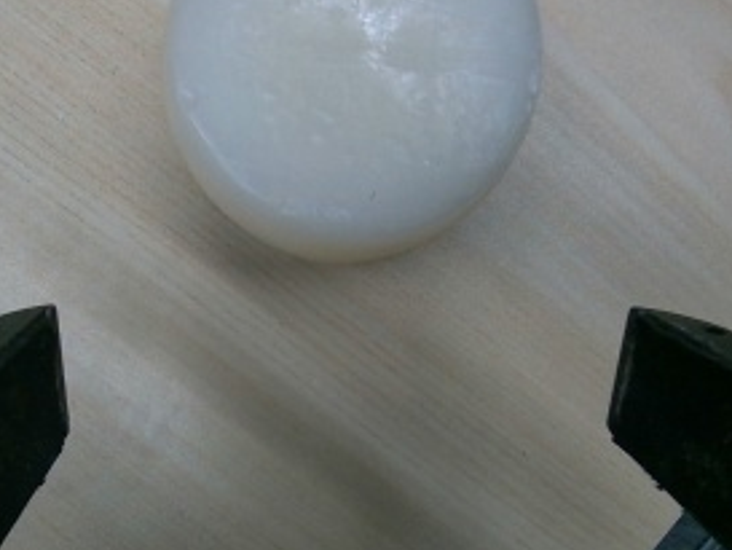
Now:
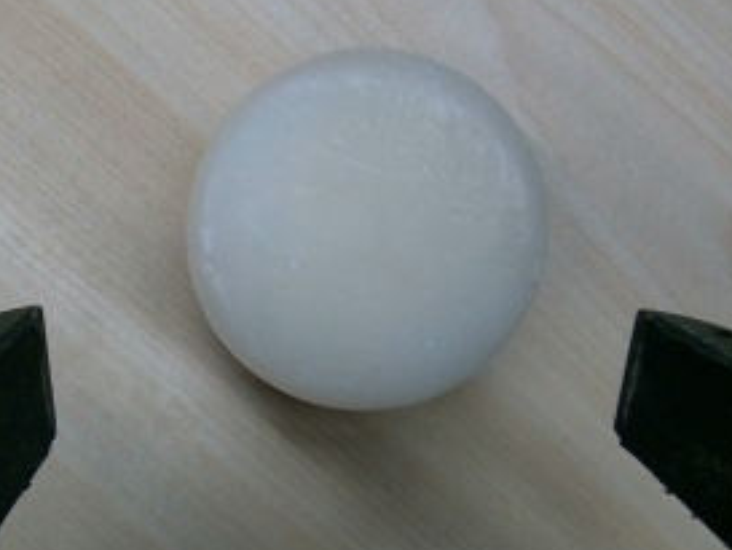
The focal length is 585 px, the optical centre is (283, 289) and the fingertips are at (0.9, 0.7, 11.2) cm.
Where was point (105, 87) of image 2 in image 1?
out of view
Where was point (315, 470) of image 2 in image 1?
[318, 357]
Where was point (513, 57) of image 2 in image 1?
out of view
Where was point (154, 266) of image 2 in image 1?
[133, 153]
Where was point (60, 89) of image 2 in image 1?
out of view
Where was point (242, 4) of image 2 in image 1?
out of view
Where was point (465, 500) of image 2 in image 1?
[475, 376]
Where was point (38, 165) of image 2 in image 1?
[4, 54]
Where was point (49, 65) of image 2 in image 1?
out of view
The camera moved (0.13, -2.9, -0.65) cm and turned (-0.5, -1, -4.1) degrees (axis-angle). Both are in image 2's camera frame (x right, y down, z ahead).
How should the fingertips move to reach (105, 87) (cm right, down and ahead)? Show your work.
In image 1: out of view, so can't triangulate
Estimated depth ≈ 13.6 cm
Right of the camera = (x - centre x) × depth / focal length = (105 - 283) × 13.6 / 585 = -4.1 cm
Down from the camera = (y - centre y) × depth / focal length = (87 - 289) × 13.6 / 585 = -4.7 cm
From the fingertips = (right, down, depth) - fingertips = (-4.1, -4.7, 13.6) - (0.9, 0.7, 11.2) = (-5.0, -5.4, 2.4) cm
Would the fingertips close on that exact spot? no
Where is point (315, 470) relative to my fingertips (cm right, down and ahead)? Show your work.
In image 1: (318, 357)
Lens distortion: small
Corrected for the turn = (318, 357) rotated by (0.5, 1, 4.1) degrees = (323, 355)
Parallax in y = 355 - 470 = -115 px
Pixels from centre = 355 - 289 = 66 px
Depth = (focal length × move down - pixels from centre × move ahead) / parallax = (585 × (-2.9) - 66 × (-0.65)) / (-115) = (-1696.5 - (-42.9)) / (-115) = -1653.6 / (-115) = 14.4 cm
Right of the camera = (x - centre x) × depth / focal length = (315 - 283) × 14.4 / 585 = 0.8 cm
Down from the camera = (y - centre y) × depth / focal length = (470 - 289) × 14.4 / 585 = 4.5 cm
From the fingertips = (right, down, depth) - fingertips = (0.8, 4.5, 14.4) - (0.9, 0.7, 11.2) = (-0.1, 3.8, 3.2) cm
Would the fingertips close on that exact spot? no
